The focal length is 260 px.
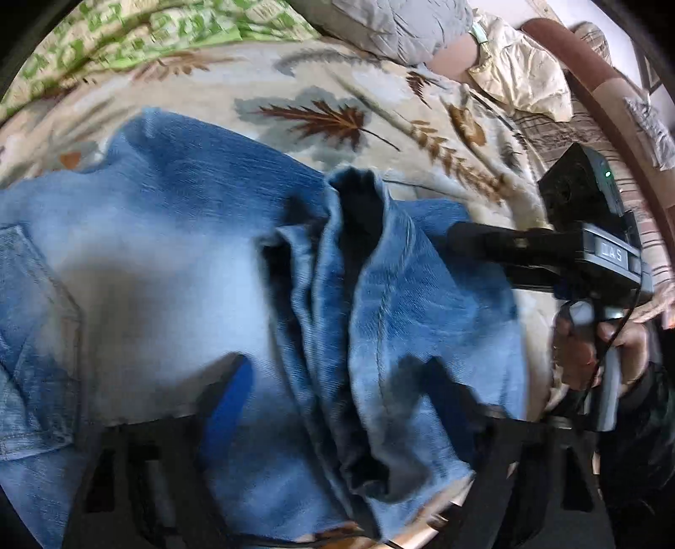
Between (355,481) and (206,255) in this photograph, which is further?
(206,255)

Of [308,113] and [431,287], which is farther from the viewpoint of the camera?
[308,113]

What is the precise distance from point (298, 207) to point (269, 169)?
27 millimetres

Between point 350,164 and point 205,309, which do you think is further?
point 350,164

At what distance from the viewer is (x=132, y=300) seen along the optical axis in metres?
0.10

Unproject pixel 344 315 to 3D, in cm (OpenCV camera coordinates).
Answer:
(0.3, 1.0, 10.2)

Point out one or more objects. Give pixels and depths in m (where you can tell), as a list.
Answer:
- cream cushion (523, 80)
- cream leaf-print blanket (320, 85): 0.222 m
- grey pillow (392, 25)
- striped sofa (598, 139)

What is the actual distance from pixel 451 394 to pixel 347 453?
0.05 metres

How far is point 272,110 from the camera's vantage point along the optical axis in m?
0.18

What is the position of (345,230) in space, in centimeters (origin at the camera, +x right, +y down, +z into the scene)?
(0.4, -2.5, 10.8)

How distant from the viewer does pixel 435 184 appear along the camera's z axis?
0.734 feet

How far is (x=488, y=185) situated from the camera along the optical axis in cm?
27.2

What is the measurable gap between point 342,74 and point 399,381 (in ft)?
1.15

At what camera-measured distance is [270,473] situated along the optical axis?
9.2cm

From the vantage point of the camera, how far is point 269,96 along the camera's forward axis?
18.8 cm

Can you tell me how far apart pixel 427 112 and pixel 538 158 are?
42.2cm

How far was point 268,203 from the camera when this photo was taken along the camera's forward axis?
127mm

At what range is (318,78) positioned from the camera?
8.90 inches
